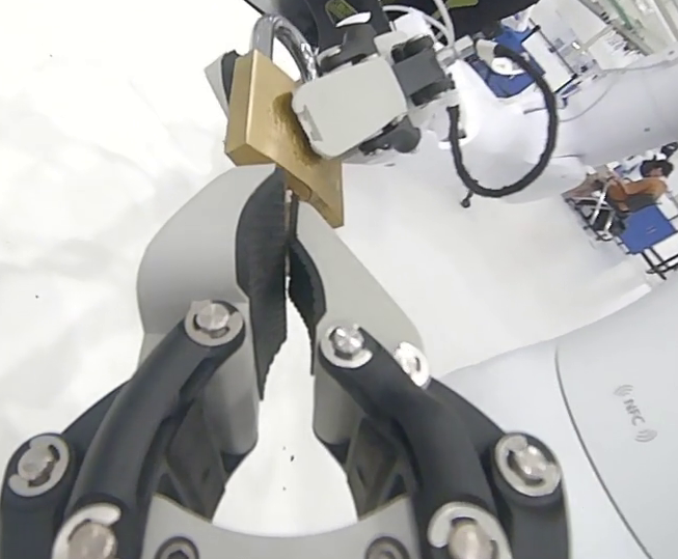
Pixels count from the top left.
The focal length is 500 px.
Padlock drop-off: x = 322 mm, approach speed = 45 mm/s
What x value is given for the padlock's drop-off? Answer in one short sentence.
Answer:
The drop-off x value is 322 mm.
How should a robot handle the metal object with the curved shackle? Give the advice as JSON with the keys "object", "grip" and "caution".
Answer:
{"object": "brass padlock", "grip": "hold the body firmly by its flat faces", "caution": "keep the keyhole clear and avoid twisting the body"}
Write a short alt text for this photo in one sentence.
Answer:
Two robot grippers meet at a brass padlock above a white surface.
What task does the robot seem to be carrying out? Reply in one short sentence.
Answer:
It seems to be working a key in a padlock held by another gripper.
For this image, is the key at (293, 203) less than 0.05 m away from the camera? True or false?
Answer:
false
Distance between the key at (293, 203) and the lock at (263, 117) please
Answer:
roughly 0.023 m
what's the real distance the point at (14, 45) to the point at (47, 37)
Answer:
Just about 0.032 m.
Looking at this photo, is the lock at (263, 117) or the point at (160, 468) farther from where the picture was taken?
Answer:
It would be the lock at (263, 117).
